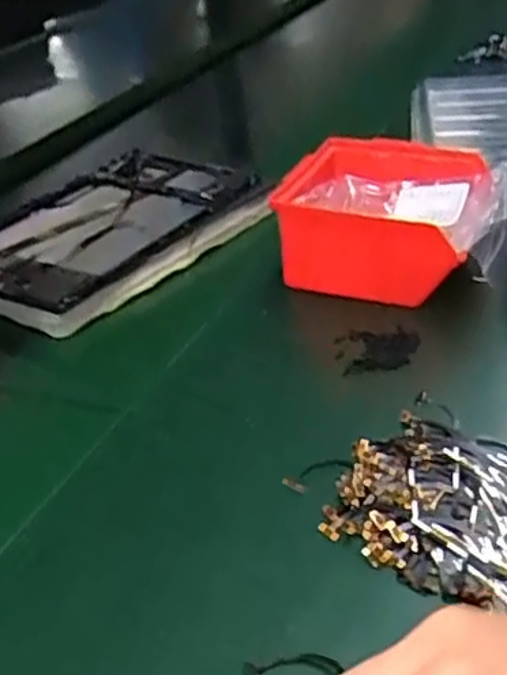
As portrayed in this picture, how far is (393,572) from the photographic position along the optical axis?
33.3 cm

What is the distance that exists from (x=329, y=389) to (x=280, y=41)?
51.06 inches

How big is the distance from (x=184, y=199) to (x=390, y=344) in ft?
0.79

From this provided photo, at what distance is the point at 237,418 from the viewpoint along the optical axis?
0.45 m

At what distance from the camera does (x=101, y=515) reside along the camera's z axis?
15.30 inches

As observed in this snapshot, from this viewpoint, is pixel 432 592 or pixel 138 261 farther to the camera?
pixel 138 261

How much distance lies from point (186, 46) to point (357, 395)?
1306 mm

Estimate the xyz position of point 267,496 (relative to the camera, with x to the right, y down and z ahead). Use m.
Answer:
(0.008, 0.081, 0.389)

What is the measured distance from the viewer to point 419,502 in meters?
0.36

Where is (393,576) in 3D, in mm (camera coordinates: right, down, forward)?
(62, 106, 332)

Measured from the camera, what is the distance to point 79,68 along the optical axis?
160.0 centimetres

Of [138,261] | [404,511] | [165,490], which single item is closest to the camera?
[404,511]

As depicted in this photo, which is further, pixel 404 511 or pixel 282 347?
pixel 282 347

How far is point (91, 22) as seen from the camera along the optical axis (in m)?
1.55

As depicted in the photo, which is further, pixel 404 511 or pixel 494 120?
pixel 494 120

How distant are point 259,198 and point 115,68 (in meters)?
1.10

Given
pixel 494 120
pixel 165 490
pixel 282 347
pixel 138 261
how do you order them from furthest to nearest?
pixel 494 120 → pixel 138 261 → pixel 282 347 → pixel 165 490

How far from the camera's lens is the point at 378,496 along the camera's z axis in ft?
1.21

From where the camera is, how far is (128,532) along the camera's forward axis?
0.38 metres

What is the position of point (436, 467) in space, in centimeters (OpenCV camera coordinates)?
(9.2, 6.6, 38.0)

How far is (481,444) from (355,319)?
0.14m

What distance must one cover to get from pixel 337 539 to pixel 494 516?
0.244ft

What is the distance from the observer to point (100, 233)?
0.61 metres
